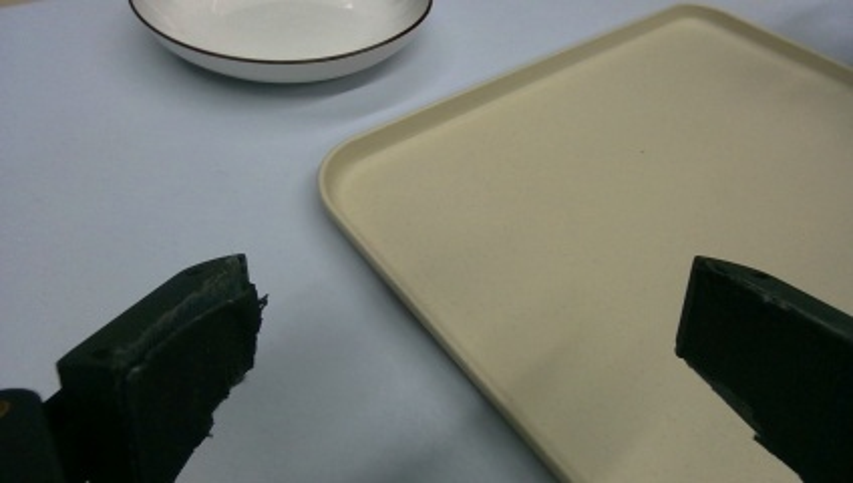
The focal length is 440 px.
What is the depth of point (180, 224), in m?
0.190
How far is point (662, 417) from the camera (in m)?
0.156
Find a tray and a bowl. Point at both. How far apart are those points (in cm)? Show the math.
Tray: pixel (423, 302), depth ~ 17.5 cm
Bowl: pixel (282, 35), depth ~ 28.5 cm
Gap in the image plane ~ 18.5 cm
Depth gap = 28.5 - 17.5 = 11.0 cm
Straight-line distance = sqrt(gap in the image plane**2 + depth gap**2) = sqrt(18.5**2 + 11.0**2) = 21.5 cm
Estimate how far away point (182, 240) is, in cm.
18.5
